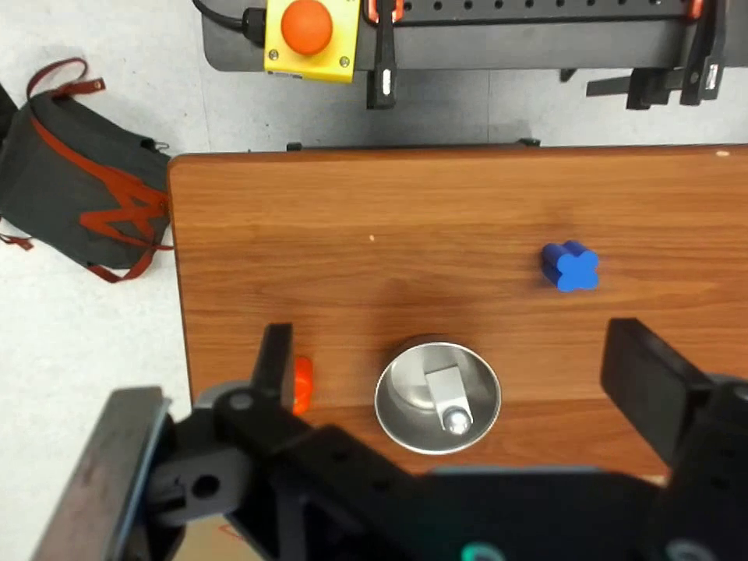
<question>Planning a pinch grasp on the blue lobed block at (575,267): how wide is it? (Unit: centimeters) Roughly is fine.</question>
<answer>Just about 5 cm.</answer>
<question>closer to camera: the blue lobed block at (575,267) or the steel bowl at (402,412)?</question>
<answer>The blue lobed block is closer to the camera.</answer>
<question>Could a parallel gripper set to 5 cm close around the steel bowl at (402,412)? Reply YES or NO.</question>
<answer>NO.</answer>
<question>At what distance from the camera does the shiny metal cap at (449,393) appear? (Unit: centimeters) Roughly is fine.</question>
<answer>Around 55 cm.</answer>
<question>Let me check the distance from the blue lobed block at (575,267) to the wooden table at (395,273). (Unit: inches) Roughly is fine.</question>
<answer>Roughly 6 in.</answer>
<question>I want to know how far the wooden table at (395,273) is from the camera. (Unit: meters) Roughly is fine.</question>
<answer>The wooden table at (395,273) sits about 0.56 m away.</answer>
